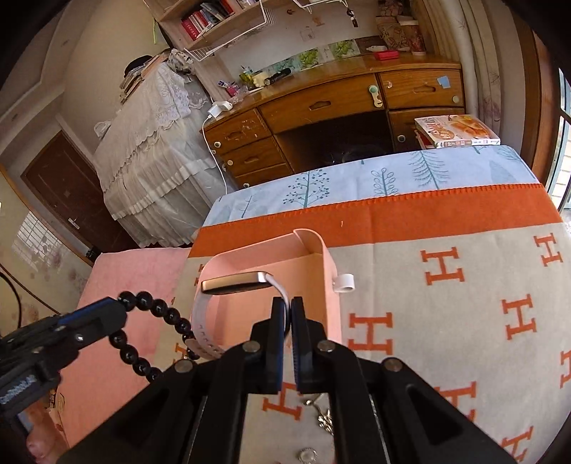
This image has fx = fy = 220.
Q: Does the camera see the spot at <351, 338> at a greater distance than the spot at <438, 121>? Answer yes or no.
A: No
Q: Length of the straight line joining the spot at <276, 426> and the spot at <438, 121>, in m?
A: 0.805 m or so.
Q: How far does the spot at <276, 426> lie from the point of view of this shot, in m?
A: Its depth is about 0.170 m.
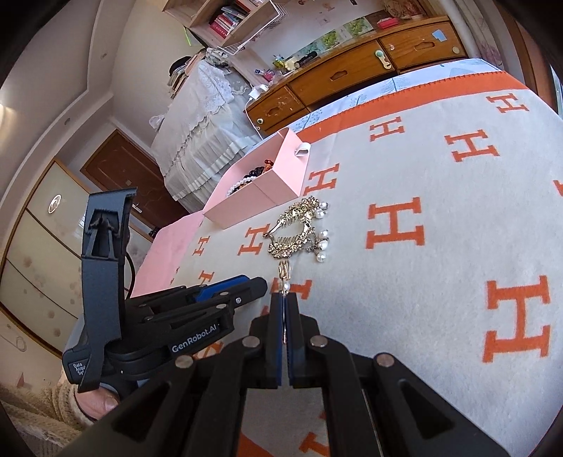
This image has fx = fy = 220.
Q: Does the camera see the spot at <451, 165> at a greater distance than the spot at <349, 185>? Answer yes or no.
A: No
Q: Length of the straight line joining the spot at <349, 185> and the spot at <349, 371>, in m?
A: 0.180 m or so.
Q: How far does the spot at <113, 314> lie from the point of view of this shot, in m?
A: Its depth is about 0.083 m.
